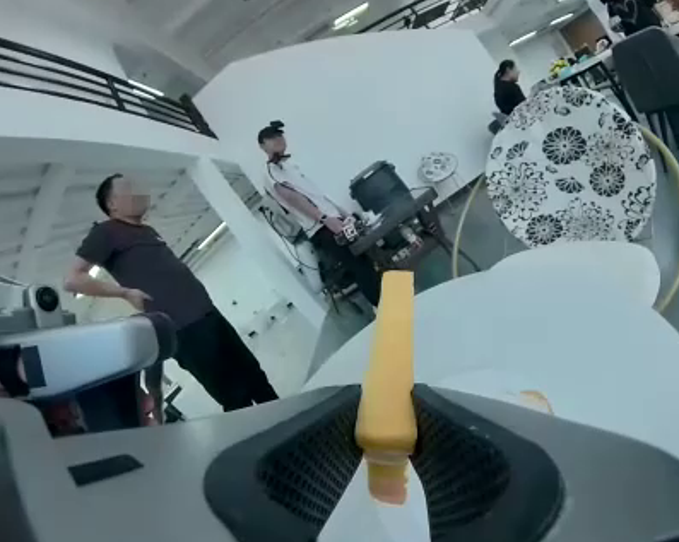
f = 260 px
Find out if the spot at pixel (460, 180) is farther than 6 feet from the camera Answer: yes
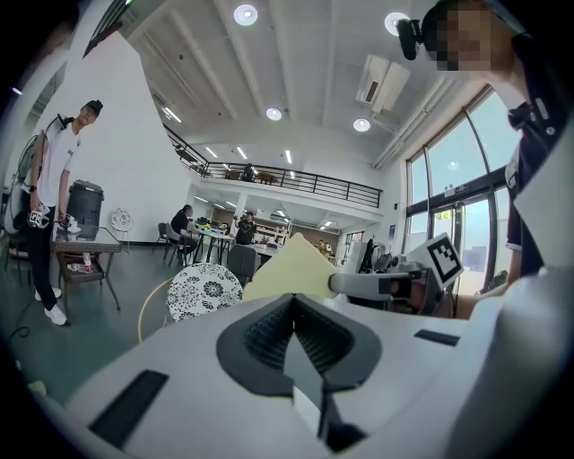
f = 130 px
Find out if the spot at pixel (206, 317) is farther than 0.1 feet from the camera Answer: yes
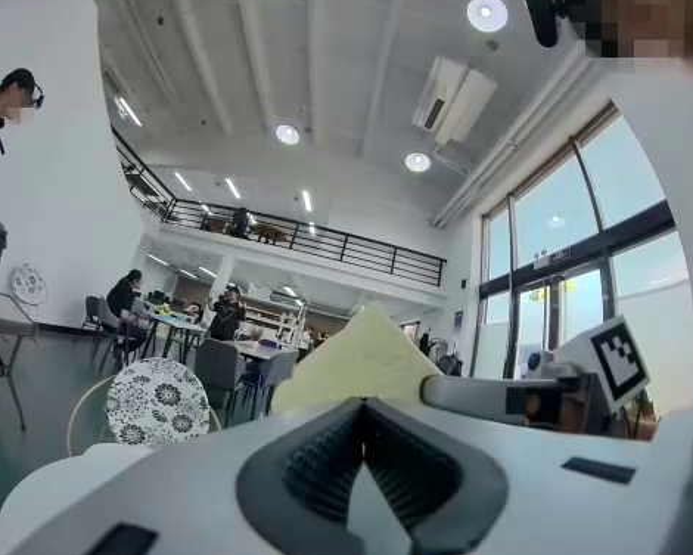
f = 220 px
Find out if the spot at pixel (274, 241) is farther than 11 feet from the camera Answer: yes
